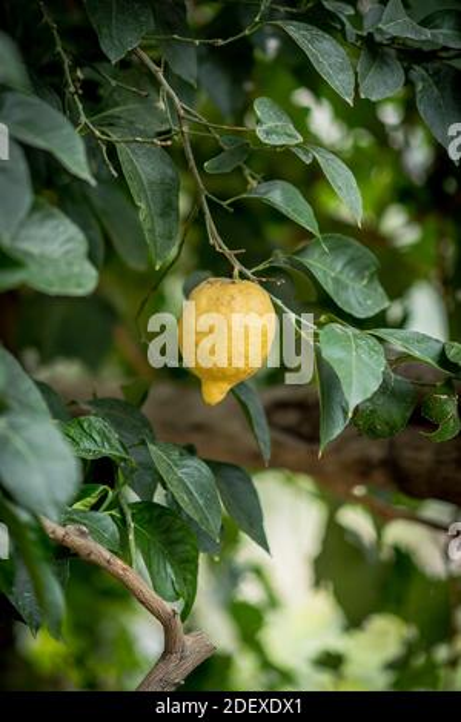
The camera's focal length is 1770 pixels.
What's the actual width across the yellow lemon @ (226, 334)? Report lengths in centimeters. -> 7 centimeters
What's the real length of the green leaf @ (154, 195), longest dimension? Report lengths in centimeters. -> 9 centimeters
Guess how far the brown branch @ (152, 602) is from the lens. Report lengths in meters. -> 1.28 meters
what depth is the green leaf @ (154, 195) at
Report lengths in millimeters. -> 1391 millimeters
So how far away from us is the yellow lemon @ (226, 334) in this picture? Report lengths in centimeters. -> 132 centimeters
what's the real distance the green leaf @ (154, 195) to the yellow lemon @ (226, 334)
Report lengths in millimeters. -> 140 millimeters
